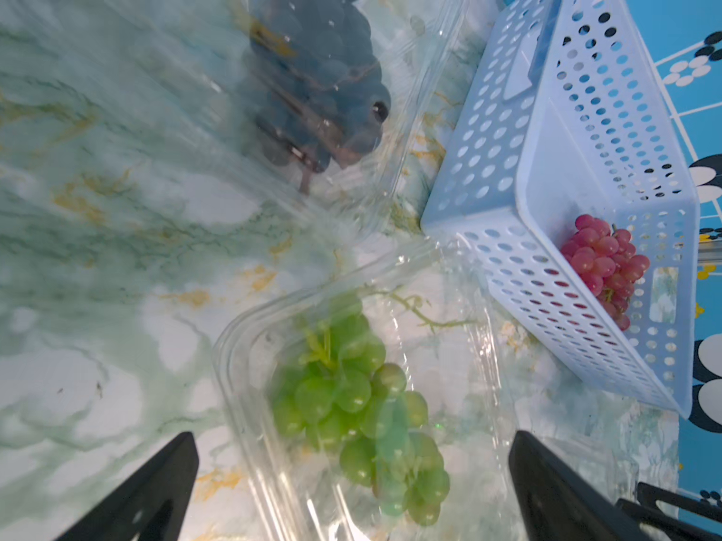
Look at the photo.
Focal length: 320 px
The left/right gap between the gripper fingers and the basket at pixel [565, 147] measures 25.2 centimetres to the right.
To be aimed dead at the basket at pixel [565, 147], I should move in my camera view up.
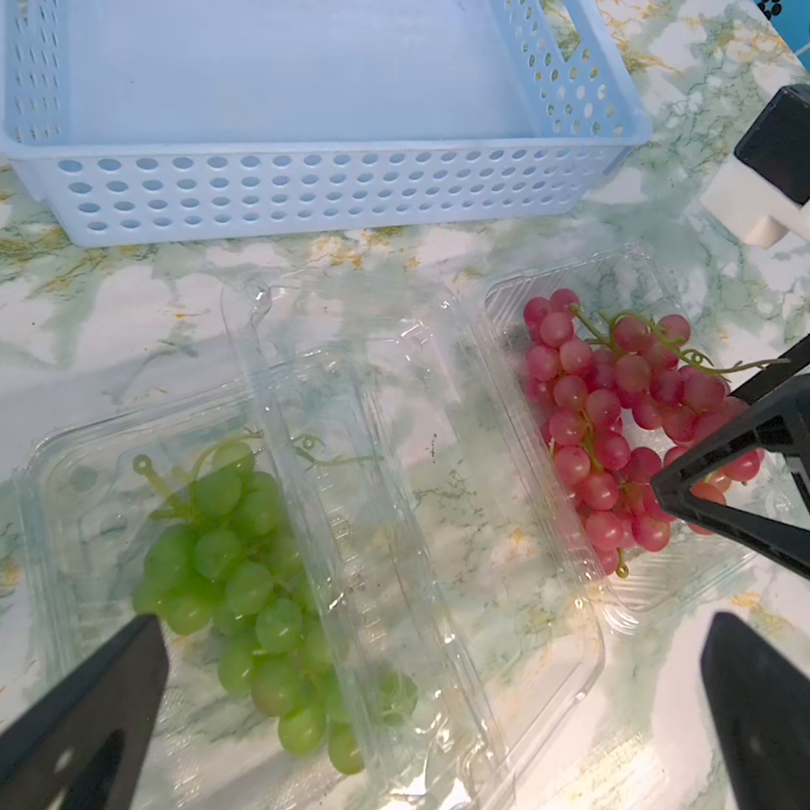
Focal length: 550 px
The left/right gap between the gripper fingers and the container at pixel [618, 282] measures 13.8 centimetres to the right.
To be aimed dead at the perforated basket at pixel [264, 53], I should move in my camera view up.
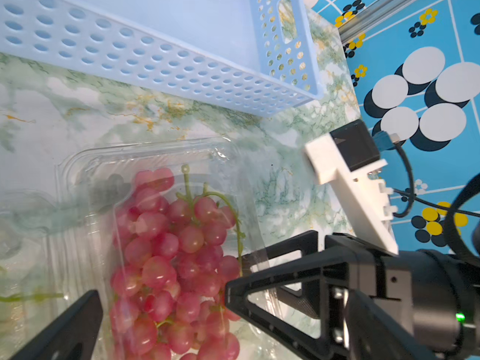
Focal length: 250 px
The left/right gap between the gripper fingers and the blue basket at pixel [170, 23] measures 5.5 centimetres to the left.
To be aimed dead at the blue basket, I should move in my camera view up.
